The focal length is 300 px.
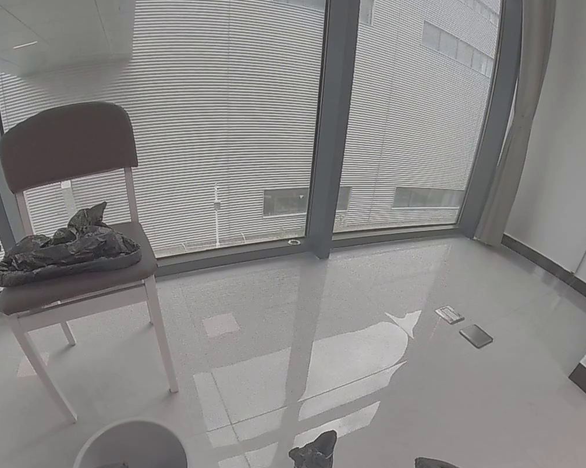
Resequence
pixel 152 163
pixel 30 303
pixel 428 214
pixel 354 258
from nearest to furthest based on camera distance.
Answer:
pixel 30 303 → pixel 152 163 → pixel 354 258 → pixel 428 214

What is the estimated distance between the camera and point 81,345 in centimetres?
91.3

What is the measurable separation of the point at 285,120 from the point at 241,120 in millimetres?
224

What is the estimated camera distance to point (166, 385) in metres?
0.809

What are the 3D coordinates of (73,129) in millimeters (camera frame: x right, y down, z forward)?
(-595, -327, 728)

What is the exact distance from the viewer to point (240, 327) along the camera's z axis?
1.107 metres

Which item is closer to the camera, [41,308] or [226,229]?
[41,308]

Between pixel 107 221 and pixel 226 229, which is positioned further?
pixel 226 229

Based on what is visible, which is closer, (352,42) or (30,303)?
(30,303)

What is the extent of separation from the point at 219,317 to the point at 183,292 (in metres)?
0.255

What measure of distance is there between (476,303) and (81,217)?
1.767 m

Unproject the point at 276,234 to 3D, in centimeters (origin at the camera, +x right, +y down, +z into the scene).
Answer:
(-9.0, -0.2, 171.5)

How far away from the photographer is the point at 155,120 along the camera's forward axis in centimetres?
122.2

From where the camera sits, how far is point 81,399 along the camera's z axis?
27.68 inches

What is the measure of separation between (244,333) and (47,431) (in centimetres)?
75.5

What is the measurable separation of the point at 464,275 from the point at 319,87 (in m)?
1.348

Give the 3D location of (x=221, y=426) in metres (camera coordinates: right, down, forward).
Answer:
(-0.197, 0.523, 0.702)

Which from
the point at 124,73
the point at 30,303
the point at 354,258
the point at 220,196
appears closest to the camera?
the point at 30,303

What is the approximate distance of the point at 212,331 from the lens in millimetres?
1075

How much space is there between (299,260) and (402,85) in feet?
3.876

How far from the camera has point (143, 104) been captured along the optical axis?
46.36 inches

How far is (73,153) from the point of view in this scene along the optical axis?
74.2 centimetres

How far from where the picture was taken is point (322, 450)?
529 mm
